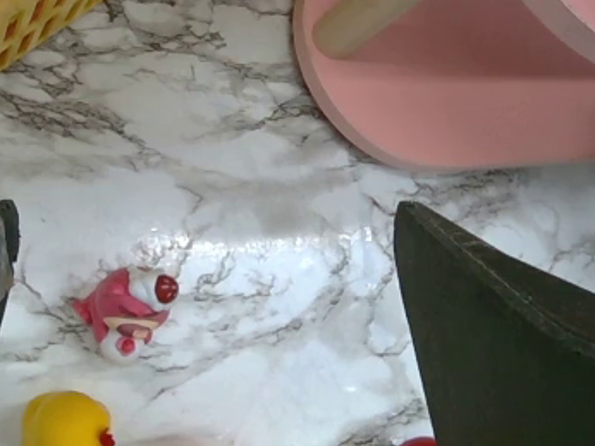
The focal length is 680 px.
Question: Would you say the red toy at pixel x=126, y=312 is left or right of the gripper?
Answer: left

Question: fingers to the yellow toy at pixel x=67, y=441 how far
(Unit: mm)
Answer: 194 mm

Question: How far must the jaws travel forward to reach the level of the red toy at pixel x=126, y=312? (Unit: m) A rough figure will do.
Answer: 0.06 m

